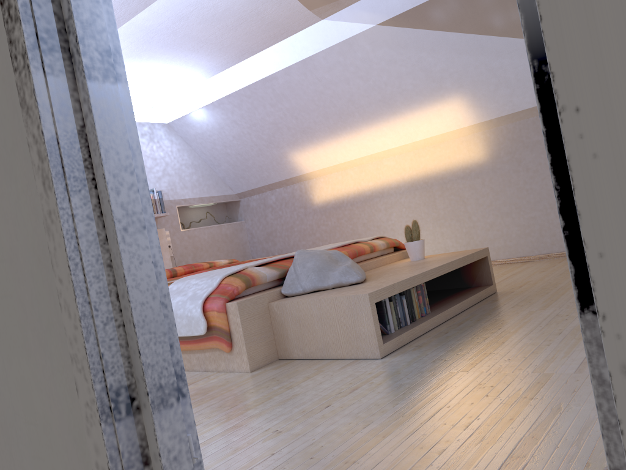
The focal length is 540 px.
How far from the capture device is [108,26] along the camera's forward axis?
1.14 m

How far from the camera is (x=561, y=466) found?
1.22 meters

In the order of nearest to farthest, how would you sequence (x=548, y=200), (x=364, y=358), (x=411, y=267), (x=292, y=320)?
(x=364, y=358) → (x=292, y=320) → (x=411, y=267) → (x=548, y=200)

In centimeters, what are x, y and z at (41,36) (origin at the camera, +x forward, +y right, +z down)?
(105, -52, -38)

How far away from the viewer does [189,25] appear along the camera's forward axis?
4188mm

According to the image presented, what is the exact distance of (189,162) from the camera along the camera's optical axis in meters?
6.47

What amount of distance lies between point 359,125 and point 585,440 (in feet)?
14.3

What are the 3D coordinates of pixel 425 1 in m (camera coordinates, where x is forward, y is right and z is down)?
(4.19, 0.87, -1.80)

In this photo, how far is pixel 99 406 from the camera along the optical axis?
1.03 m

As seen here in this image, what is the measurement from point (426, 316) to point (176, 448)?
2.08 m

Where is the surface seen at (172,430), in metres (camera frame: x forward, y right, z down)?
(1.10, -0.28, 0.40)

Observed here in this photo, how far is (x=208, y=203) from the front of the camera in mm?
6597

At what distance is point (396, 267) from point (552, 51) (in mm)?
3073

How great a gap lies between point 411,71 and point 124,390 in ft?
13.8

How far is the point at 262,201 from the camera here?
6785mm

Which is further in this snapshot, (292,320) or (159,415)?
(292,320)

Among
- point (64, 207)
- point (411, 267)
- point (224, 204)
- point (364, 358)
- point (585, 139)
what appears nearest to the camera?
point (585, 139)

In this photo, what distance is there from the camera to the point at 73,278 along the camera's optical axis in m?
1.03

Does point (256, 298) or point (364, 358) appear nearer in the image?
point (364, 358)

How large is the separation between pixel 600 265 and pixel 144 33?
433cm

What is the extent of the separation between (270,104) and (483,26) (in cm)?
224

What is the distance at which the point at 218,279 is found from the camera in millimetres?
2907

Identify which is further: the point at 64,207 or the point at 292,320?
the point at 292,320
